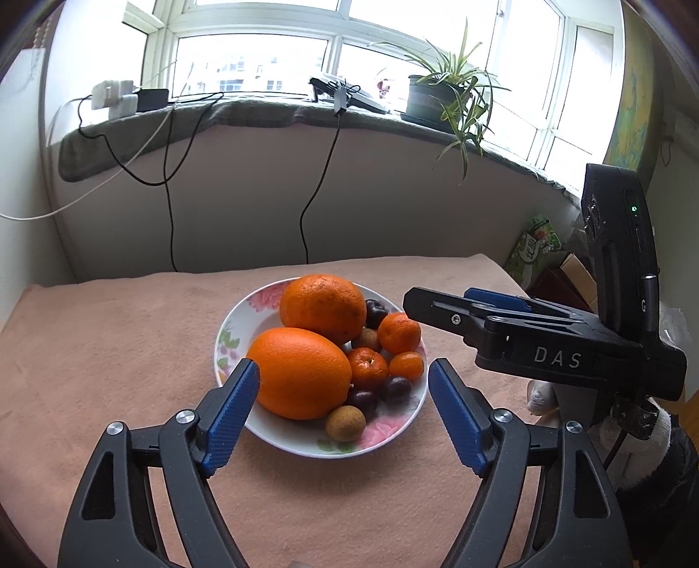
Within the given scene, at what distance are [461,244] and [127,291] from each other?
27.60 inches

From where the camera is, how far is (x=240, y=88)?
0.835m

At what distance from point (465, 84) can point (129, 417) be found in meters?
0.745

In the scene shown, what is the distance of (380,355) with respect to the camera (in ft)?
0.714

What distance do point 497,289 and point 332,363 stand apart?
337 mm

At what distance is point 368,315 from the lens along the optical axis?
24.5 centimetres

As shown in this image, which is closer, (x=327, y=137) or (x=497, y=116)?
(x=327, y=137)

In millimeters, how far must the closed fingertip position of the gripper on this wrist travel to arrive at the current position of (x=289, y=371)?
46

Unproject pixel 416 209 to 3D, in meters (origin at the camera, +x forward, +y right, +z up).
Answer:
(0.523, 0.149, 0.168)

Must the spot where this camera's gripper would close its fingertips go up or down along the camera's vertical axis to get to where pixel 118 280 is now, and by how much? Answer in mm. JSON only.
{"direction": "up", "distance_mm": 48}

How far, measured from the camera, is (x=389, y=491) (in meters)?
0.154

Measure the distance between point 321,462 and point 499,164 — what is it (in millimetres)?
671

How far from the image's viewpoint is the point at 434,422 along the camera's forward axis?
207mm

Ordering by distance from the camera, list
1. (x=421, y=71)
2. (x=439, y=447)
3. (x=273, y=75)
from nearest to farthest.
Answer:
(x=439, y=447), (x=273, y=75), (x=421, y=71)

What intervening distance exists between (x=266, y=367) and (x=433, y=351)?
0.598ft

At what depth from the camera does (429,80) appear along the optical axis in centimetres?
39.0

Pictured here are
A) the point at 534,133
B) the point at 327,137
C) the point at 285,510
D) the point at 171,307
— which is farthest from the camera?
the point at 534,133

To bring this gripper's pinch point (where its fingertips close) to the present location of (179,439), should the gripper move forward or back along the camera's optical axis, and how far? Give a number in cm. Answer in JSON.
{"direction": "back", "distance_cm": 7.1}

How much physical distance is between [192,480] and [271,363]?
4.50 inches

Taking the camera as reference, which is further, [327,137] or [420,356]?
[327,137]

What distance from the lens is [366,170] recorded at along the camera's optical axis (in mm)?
434

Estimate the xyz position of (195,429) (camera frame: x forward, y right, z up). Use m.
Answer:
(0.068, -0.047, -0.044)

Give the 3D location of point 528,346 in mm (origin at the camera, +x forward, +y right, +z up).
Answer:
(79, 67, -20)

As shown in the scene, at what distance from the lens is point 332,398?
0.166 meters

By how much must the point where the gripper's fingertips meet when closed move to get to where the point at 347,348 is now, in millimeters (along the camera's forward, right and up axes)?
(115, 3, -18)

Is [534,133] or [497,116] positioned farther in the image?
[534,133]

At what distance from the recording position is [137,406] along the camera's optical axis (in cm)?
16.1
